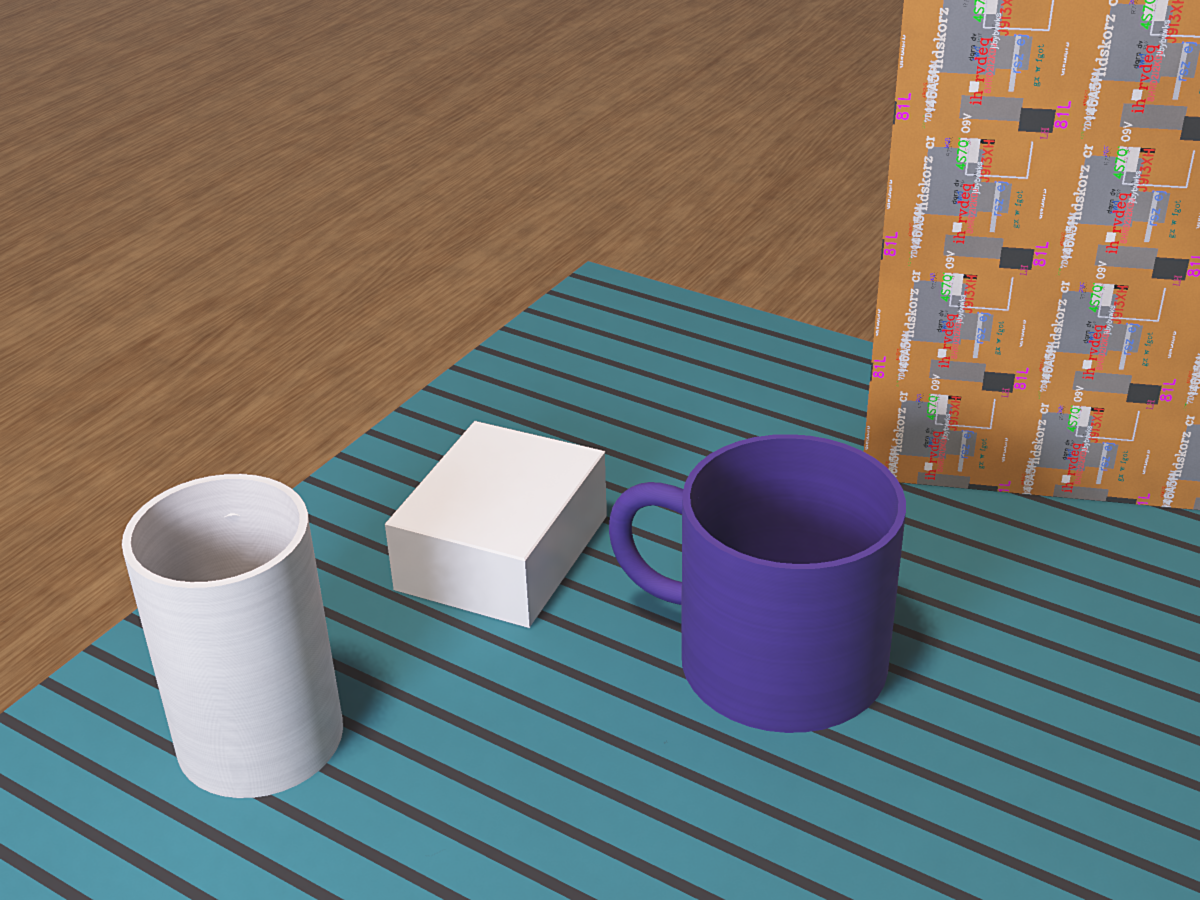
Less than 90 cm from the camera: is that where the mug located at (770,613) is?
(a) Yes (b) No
(a) Yes
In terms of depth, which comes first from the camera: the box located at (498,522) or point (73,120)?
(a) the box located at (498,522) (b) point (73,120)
(a) the box located at (498,522)
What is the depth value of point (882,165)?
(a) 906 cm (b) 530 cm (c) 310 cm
(c) 310 cm
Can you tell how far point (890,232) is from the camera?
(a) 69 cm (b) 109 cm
(a) 69 cm
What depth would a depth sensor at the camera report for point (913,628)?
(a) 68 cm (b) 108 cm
(a) 68 cm
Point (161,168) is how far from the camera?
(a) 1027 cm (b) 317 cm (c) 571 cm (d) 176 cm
(b) 317 cm
